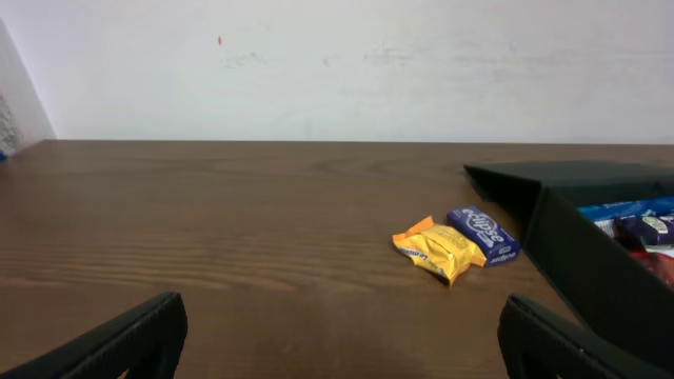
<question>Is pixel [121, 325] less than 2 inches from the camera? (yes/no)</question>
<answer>No</answer>
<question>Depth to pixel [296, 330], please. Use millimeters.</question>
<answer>Its depth is about 283 millimeters.</answer>
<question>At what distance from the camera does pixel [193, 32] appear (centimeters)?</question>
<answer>The depth is 54.6 centimeters.</answer>
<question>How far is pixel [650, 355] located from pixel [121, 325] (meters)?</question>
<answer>They're about 0.309 meters apart.</answer>
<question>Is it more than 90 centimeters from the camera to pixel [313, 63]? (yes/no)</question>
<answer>No</answer>
